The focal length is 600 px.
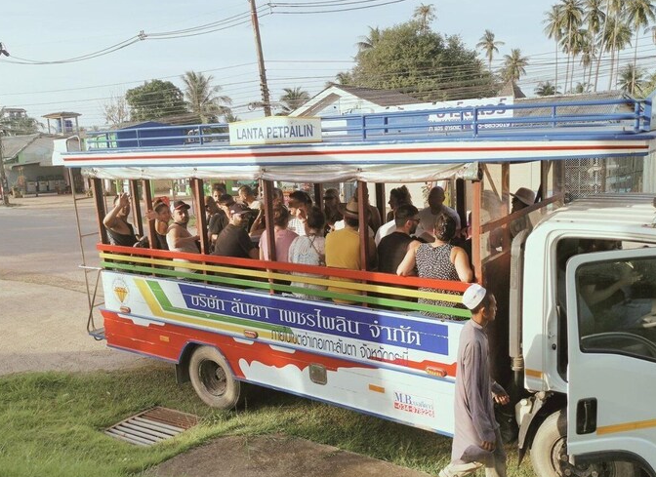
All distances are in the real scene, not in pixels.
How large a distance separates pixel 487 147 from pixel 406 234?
124 cm

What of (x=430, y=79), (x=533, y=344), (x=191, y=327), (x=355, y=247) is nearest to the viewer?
(x=533, y=344)

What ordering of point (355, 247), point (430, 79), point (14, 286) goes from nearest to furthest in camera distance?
point (355, 247), point (14, 286), point (430, 79)

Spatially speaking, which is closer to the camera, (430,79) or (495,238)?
(495,238)

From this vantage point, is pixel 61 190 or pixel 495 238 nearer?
pixel 495 238

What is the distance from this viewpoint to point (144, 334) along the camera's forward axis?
21.5ft

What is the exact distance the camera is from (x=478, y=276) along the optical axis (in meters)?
4.29

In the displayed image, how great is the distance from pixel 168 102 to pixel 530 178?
189ft

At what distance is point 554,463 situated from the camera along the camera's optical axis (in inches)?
162

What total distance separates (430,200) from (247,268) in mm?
1957

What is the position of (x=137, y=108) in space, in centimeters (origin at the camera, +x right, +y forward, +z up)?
(-1879, 5911, 1279)

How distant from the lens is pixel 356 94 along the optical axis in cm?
2282

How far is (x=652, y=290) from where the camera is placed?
142 inches

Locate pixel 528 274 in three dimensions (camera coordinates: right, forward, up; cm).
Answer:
(132, 398, -24)

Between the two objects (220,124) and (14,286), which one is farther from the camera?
(14,286)

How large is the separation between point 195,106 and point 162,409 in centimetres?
5232

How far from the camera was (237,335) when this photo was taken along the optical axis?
5.77 m

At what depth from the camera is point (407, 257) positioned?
4.69 meters

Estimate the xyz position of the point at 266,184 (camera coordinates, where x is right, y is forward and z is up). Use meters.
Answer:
(-0.57, 5.53, 0.49)

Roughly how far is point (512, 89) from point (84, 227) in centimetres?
1638

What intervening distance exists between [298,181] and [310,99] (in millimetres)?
19267

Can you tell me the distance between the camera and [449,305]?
4.42 metres

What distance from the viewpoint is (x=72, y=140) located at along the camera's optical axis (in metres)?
6.99
